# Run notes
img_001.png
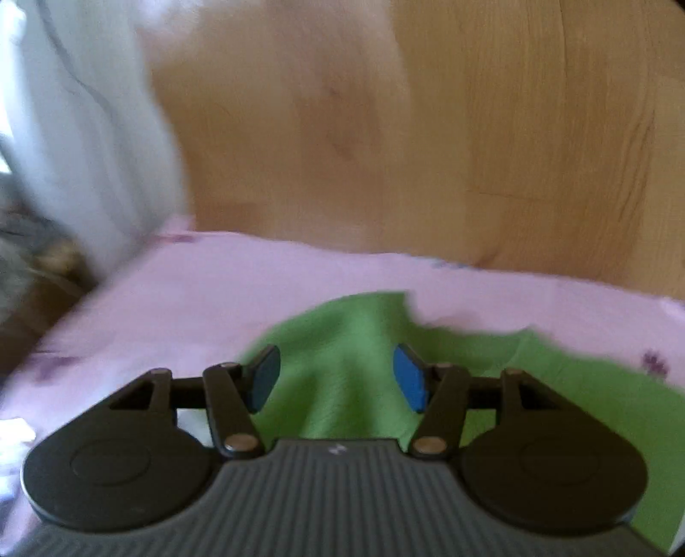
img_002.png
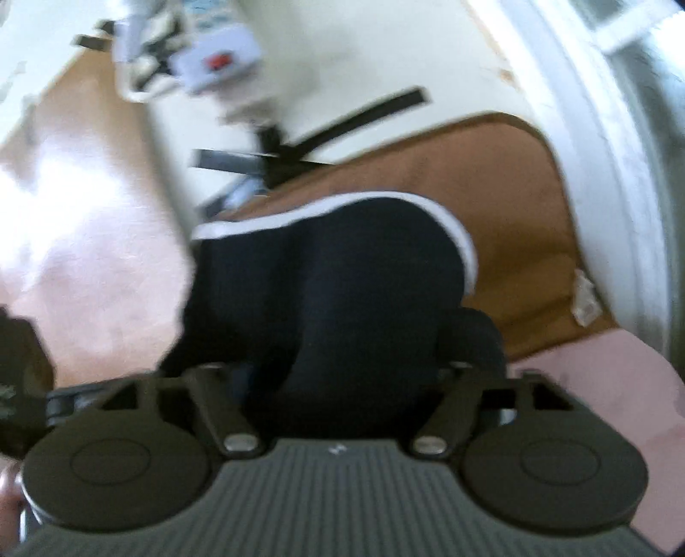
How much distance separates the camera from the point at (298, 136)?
I'd say 277 millimetres.
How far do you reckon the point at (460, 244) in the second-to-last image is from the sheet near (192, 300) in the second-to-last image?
Close to 319 millimetres.
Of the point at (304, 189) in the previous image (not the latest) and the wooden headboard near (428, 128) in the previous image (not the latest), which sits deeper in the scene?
That would be the point at (304, 189) in the previous image (not the latest).
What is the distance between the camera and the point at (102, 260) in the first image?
The camera is 498 millimetres from the point at (102, 260) in the first image.
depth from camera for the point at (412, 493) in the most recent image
The depth is 42 millimetres.
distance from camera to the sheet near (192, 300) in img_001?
The camera is 357 millimetres from the sheet near (192, 300) in img_001.
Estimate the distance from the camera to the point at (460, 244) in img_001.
Estimated at 339 millimetres.
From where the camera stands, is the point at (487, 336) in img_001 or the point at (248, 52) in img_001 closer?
The point at (487, 336) in img_001 is in front.
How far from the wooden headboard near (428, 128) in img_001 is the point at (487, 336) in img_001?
Roughly 197 millimetres.
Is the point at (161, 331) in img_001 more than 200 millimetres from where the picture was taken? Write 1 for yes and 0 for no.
1
